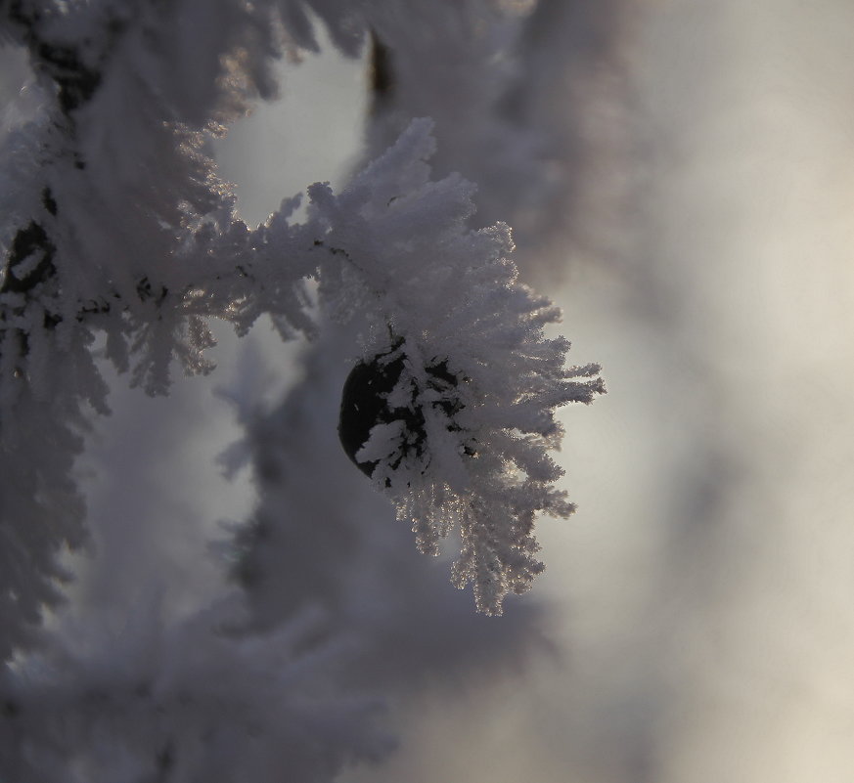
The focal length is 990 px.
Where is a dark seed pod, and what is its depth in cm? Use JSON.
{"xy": [380, 412], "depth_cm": 9.5}
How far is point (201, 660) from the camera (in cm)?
12.1
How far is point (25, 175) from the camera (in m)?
0.092
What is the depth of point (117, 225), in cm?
9.0
